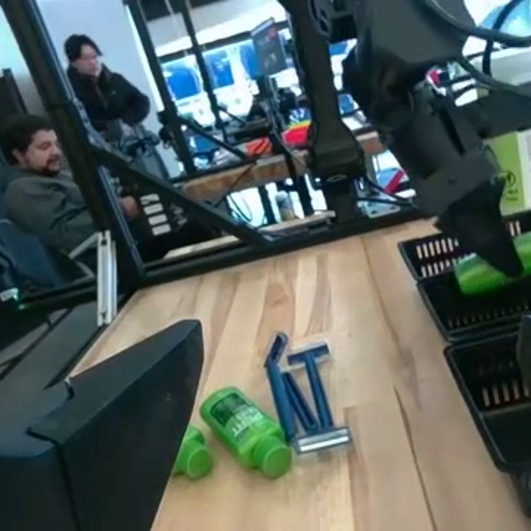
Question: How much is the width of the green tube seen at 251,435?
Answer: 3.4 centimeters.

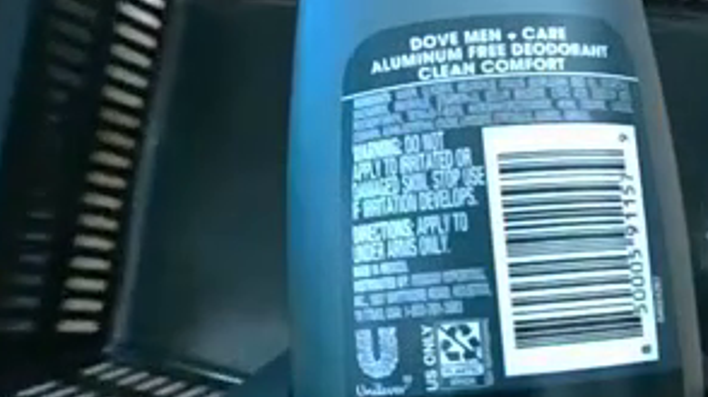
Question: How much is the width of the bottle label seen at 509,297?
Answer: 3.0 centimeters.

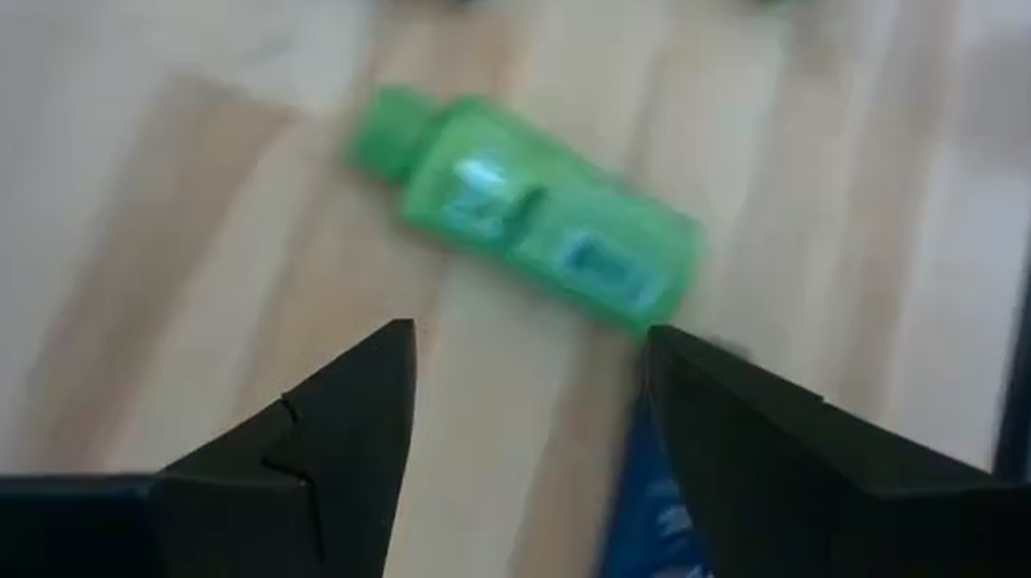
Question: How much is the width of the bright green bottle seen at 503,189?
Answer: 3.4 centimeters.

